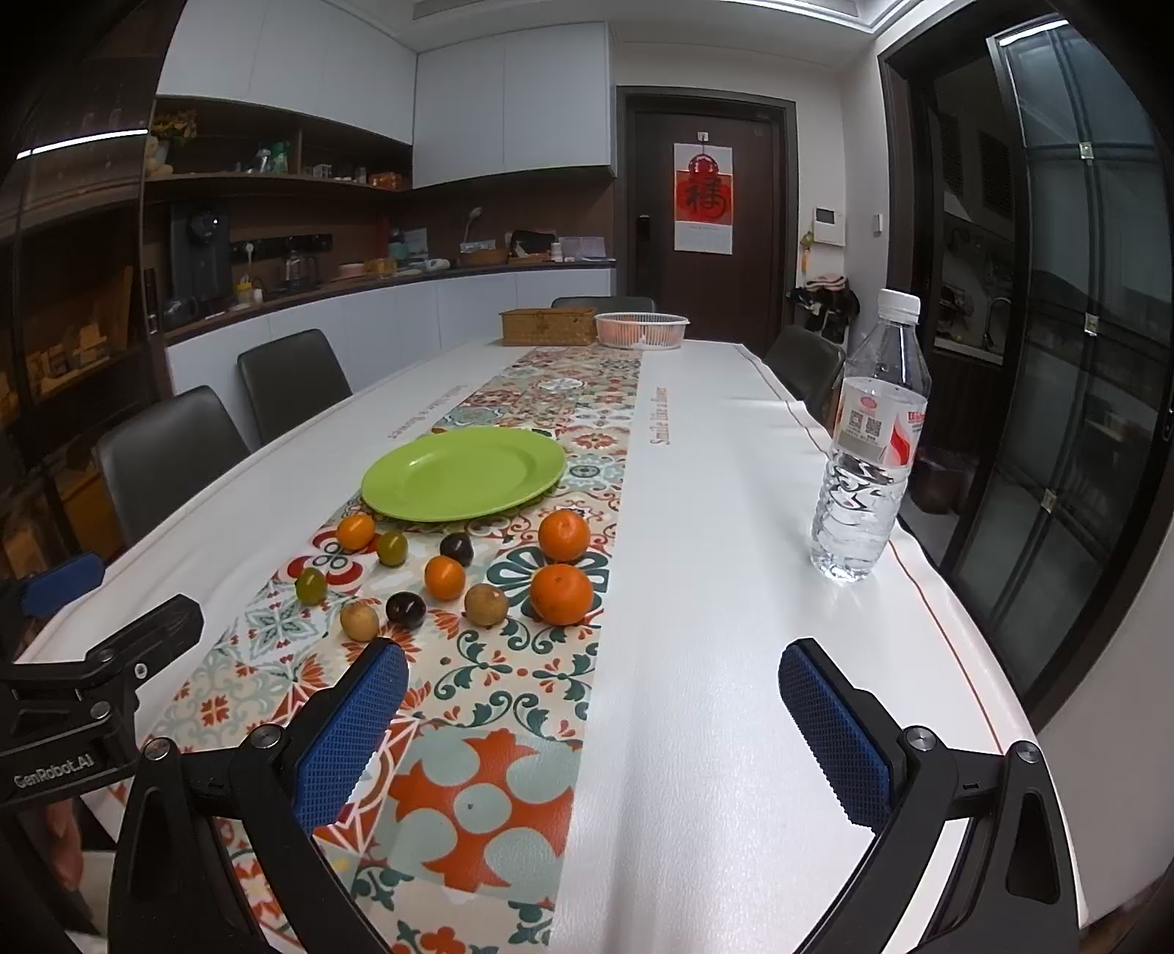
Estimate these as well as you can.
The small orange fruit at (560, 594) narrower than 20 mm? no
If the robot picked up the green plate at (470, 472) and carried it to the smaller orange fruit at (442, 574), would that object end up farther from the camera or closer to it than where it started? closer
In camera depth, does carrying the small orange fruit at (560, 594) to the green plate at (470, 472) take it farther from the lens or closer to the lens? farther
